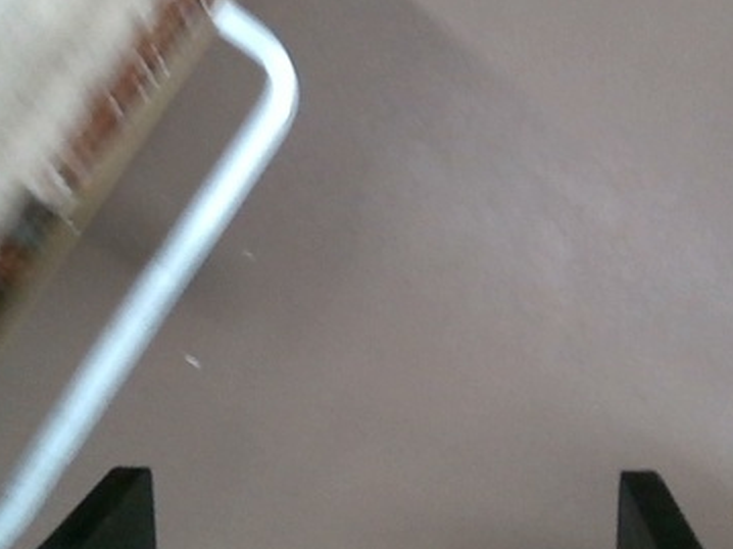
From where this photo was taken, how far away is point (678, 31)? 38.2 cm.
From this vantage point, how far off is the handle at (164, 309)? 36.2 cm.
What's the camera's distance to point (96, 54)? 22.5 cm.
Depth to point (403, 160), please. 36.9 cm.
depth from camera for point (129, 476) 15.5 cm.
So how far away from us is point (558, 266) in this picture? 39.4 cm.
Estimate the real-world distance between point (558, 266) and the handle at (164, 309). 19.0 cm.
